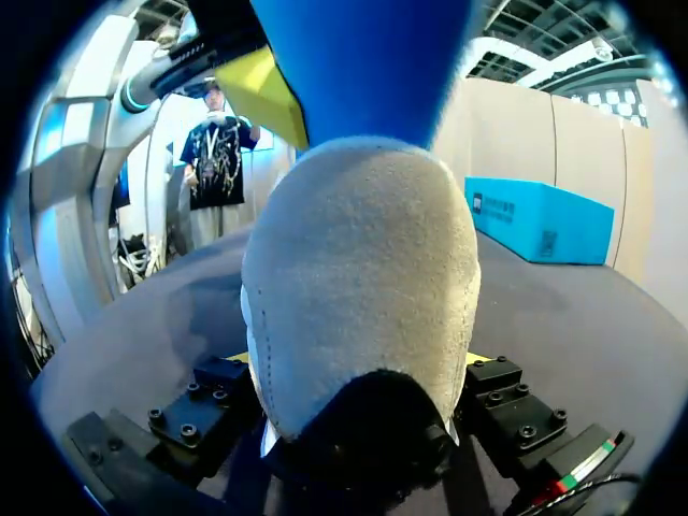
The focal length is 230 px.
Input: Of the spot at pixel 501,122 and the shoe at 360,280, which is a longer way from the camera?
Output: The spot at pixel 501,122.
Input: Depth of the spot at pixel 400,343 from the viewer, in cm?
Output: About 5.5 centimetres.
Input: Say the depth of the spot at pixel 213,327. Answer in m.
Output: About 0.167 metres.
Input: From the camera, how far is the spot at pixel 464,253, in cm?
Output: About 6.0 centimetres.
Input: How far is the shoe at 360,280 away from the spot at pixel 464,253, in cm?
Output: About 3.1 centimetres.
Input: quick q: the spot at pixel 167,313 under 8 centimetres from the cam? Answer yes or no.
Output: No.
